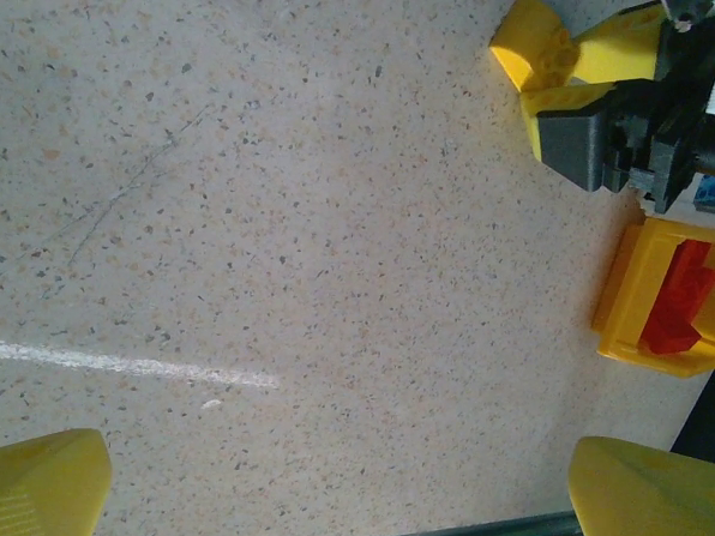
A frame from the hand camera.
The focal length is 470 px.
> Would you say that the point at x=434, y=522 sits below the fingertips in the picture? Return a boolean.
True.
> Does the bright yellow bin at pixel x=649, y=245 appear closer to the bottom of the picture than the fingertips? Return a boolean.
False.
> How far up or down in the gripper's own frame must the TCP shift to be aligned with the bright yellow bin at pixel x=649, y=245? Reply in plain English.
In gripper coordinates, the vertical correction needed to align with the bright yellow bin at pixel x=649, y=245 is 0.061 m down.
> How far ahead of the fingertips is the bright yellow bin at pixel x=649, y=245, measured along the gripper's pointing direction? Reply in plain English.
The bright yellow bin at pixel x=649, y=245 is 0.271 m ahead.
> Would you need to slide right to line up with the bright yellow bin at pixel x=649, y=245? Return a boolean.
true
